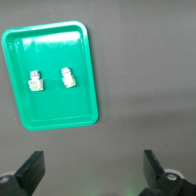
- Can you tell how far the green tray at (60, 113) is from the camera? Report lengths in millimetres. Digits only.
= 601
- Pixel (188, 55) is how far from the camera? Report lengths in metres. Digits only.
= 0.529
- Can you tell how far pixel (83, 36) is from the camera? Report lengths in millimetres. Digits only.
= 507
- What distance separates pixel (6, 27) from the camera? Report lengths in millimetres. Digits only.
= 541
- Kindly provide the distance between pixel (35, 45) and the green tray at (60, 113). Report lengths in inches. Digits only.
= 9.3
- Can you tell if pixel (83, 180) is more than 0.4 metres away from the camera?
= Yes.
